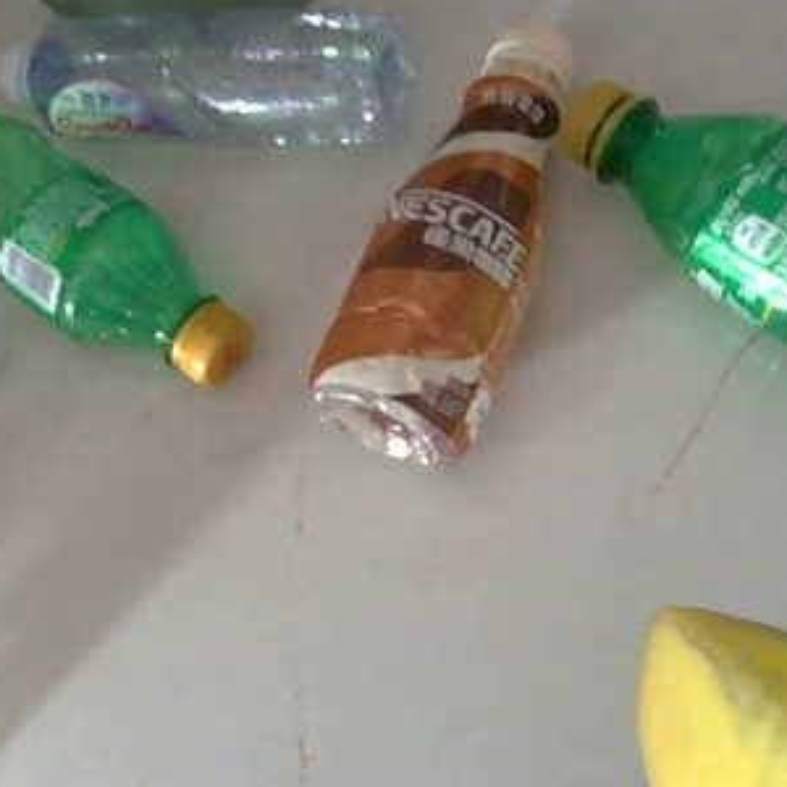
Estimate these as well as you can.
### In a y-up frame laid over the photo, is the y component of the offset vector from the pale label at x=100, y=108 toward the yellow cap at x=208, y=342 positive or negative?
negative

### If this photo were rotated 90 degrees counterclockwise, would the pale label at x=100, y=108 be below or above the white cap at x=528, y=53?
below

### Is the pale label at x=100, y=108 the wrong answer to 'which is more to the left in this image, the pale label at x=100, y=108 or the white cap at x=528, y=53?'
no

